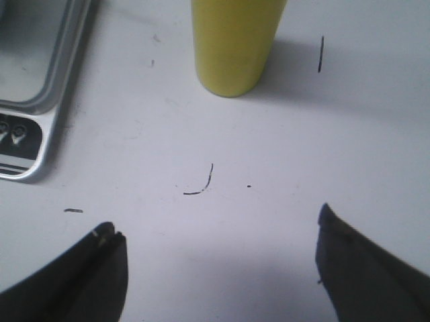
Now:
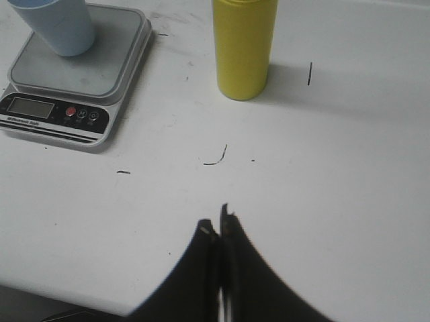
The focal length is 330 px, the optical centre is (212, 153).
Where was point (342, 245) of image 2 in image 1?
hidden
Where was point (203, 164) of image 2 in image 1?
[183, 193]
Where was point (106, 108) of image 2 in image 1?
[37, 118]
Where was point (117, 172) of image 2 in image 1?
[65, 210]
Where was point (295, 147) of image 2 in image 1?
[303, 166]
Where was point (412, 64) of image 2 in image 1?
out of view
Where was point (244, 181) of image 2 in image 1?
[238, 216]
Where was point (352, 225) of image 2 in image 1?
hidden
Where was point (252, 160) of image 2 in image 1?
[248, 186]
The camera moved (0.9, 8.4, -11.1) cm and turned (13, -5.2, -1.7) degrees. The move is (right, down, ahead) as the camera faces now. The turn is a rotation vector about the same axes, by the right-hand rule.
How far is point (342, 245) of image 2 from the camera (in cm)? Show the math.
Same point in image 1: hidden, so can't triangulate
Estimated depth ~ 32.8 cm
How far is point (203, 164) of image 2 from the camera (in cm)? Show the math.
Same point in image 1: (183, 193)
Lens distortion: small
Corrected for the turn = (183, 193) rotated by (-13, 5.2, 1.7) degrees = (210, 272)
Shift in y = 272 - 164 = 108 px
Pixels from centre = 272 - 153 = 119 px
Depth = (focal length * move down - pixels from centre * move ahead) / shift = (330 * 8.4 - 119 * (-11.1)) / 108 = (2772 - (-1320.9)) / 108 = 4092.9 / 108 = 37.9 cm
